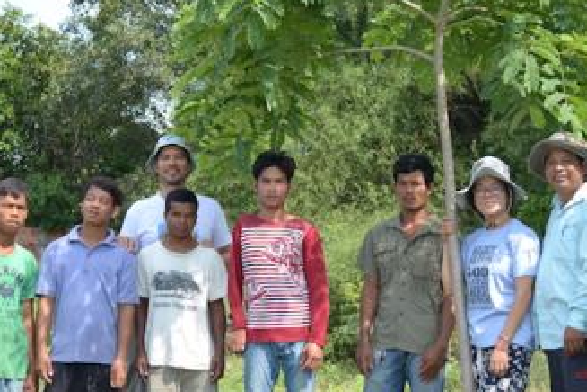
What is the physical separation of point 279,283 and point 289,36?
4.51ft

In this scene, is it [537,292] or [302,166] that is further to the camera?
[302,166]

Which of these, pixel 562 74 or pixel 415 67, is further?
pixel 415 67

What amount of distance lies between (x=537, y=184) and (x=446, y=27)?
909 centimetres

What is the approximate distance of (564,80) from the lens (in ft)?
17.8

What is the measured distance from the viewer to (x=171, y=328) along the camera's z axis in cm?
583

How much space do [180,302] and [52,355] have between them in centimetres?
77

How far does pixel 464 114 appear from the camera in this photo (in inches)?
694

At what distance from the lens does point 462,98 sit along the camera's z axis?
57.4 ft

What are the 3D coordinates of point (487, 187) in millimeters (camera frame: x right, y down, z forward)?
(1074, -45, 5693)

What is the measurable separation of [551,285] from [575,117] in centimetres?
87

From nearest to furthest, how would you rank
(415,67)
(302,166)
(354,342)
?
(415,67) → (354,342) → (302,166)

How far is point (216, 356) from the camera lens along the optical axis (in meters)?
5.98

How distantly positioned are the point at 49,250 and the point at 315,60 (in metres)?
1.90

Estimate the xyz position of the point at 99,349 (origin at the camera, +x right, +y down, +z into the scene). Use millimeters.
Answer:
(-1080, 856, 5808)

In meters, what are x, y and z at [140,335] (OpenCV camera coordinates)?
(-0.89, 0.81, 6.06)

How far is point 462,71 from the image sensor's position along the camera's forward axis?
6.62 m

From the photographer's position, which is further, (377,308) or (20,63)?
(20,63)

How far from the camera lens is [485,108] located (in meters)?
17.4

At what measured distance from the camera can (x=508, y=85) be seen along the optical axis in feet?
18.3

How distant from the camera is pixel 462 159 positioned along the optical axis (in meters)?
17.3

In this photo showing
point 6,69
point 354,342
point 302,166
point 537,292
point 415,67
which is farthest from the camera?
point 6,69

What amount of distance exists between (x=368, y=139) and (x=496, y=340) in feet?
39.4
